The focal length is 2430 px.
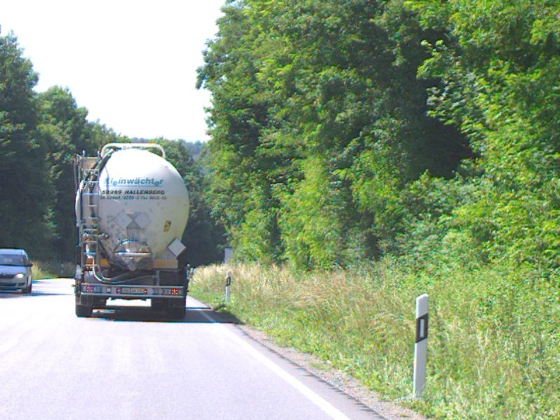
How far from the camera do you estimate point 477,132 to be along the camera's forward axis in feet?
186

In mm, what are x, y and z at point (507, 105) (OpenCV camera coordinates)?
(4225, -1925, 45424)

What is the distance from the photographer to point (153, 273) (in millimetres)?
52673

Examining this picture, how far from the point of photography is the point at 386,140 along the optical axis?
61.9 meters

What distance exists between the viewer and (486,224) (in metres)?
45.3

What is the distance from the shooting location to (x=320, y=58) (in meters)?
67.3

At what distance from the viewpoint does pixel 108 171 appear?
52486mm

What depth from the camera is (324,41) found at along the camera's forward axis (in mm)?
67943

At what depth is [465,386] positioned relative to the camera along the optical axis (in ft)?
85.5

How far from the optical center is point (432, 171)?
2318 inches

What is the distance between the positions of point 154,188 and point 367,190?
1718cm

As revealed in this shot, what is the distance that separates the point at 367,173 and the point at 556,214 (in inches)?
1257

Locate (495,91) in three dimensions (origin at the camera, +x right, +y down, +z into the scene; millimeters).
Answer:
(4303, -2352, 49032)

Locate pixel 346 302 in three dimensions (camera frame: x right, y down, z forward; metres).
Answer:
(1.11, 1.53, 40.50)

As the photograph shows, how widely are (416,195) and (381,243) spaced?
35.2 ft
